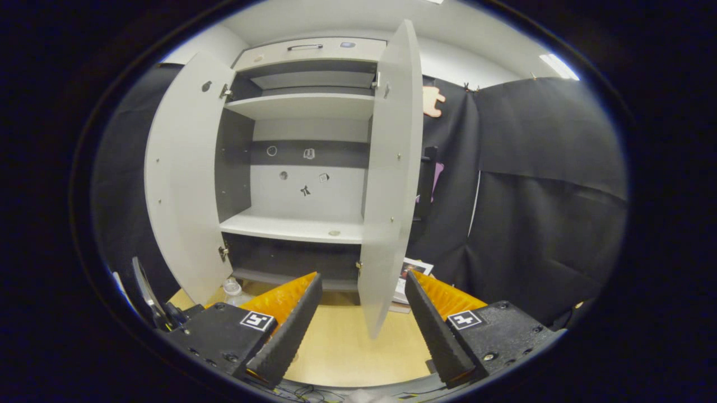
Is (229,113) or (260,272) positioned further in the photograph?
(260,272)

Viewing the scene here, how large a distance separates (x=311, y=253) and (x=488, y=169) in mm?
1183

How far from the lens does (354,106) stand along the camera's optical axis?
47.8cm

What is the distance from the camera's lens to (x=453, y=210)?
1063 mm

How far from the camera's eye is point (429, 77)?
853mm

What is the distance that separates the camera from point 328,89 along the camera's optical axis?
0.593 m

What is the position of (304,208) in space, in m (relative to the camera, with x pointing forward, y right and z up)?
(0.717, -0.226, -0.012)

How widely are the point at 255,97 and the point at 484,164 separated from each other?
134.9 centimetres

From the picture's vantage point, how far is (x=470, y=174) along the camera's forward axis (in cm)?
100.6

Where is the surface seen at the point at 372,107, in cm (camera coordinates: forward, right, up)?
(47.9, 4.2, 34.7)

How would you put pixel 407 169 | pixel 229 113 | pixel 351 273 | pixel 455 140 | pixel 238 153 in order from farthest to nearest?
1. pixel 455 140
2. pixel 351 273
3. pixel 238 153
4. pixel 229 113
5. pixel 407 169

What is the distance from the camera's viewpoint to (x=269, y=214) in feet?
2.121

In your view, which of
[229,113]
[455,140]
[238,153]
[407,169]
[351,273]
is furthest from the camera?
[455,140]

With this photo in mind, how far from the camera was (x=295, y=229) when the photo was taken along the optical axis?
0.544 metres

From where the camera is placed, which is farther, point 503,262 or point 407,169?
point 503,262

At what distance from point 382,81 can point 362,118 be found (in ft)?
0.979

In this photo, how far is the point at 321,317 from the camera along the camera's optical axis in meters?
0.528

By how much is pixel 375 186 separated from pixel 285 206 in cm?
47.0

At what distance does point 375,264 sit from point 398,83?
389 mm

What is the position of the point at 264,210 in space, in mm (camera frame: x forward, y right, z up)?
(696, -409, -24)

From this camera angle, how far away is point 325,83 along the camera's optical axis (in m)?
0.561

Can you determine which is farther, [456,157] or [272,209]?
[456,157]

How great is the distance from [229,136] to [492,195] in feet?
4.496
